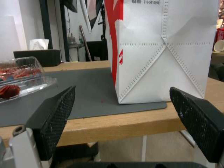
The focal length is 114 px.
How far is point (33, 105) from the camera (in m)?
0.283
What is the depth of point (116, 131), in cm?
19.8
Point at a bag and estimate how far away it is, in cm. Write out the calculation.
Location: (158, 51)
Edges: (117, 51), (211, 51)
Span in pixels = 211 − 117 = 94 px
True span ≈ 19.7 cm
Depth = focal length × true span / span in pixels = 114 × 19.7 / 94 = 23.9 cm
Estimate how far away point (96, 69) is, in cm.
59.4
